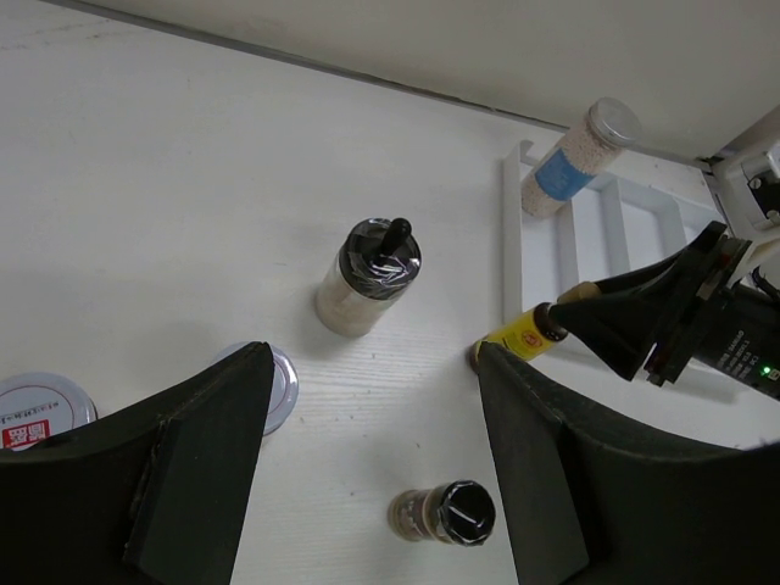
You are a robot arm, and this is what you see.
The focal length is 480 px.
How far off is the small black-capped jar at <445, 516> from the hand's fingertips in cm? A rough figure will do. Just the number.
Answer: 20
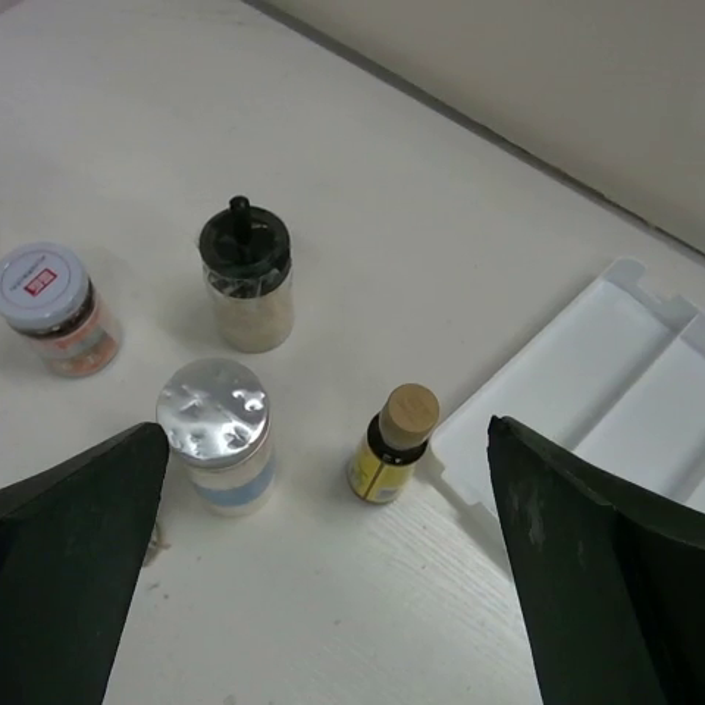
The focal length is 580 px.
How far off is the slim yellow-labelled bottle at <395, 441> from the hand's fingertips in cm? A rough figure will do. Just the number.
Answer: 17
